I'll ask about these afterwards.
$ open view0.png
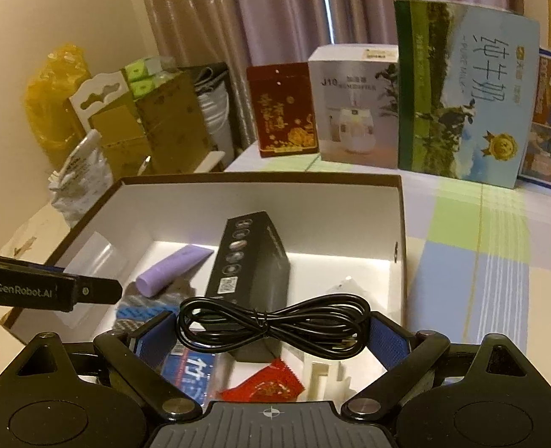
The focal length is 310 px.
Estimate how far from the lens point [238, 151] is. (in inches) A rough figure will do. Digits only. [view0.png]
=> 67
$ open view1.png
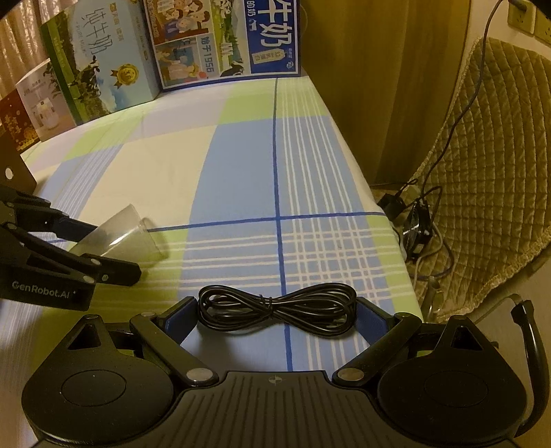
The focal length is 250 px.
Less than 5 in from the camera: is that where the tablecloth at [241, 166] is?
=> no
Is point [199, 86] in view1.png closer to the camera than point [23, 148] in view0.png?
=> yes
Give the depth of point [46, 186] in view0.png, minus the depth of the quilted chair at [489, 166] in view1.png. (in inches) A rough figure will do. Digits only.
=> 35
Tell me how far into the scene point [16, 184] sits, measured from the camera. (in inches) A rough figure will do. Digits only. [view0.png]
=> 44
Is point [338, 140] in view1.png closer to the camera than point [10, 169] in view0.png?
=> yes
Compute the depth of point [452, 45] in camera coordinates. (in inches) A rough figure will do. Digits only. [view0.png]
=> 12
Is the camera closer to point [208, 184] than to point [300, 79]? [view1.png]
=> yes
